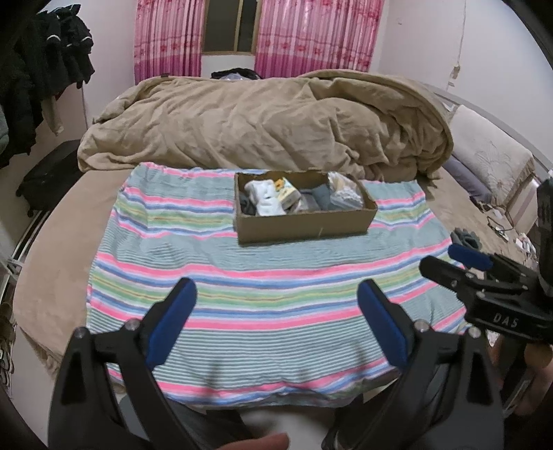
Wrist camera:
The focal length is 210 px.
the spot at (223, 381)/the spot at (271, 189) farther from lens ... The spot at (271, 189)
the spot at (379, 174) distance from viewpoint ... 569 mm
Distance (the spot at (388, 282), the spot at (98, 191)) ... 706 mm
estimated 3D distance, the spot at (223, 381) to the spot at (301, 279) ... 185 mm
